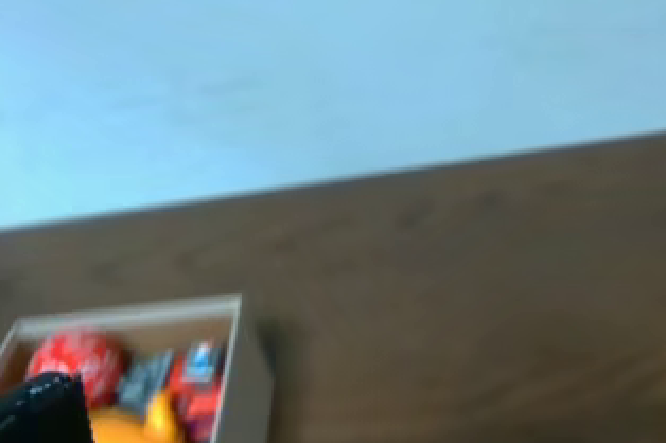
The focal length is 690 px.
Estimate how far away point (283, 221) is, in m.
0.765
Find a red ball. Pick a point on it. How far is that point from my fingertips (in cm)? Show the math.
Where the fingertips would meet: at (403, 436), depth: about 9.5 cm
Red ball: at (79, 352), depth: about 51.1 cm
Forward = object depth - fingertip depth = 51.1 - 9.5 = 41.6 cm
Right of the fingertips: about -24.3 cm
Down from the fingertips: about 9.2 cm
Straight-line distance = sqrt(forward^2 + right^2 + down^2) = sqrt(41.6^2 + (-24.3)^2 + 9.2^2) = 49.0 cm
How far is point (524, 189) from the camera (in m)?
0.753
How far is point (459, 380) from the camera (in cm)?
56.4
